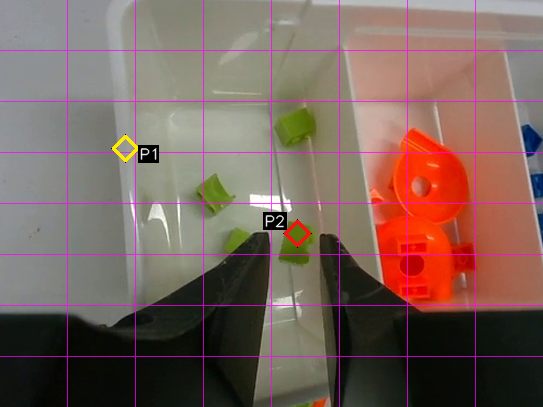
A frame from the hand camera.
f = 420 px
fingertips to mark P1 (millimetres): 65
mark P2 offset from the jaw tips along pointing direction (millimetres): 49
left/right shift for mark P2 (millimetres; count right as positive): -4
